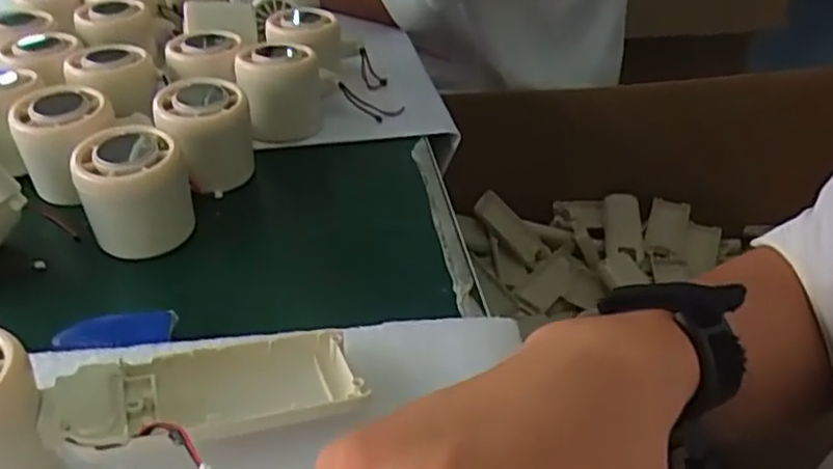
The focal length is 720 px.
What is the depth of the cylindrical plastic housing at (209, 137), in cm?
45.0
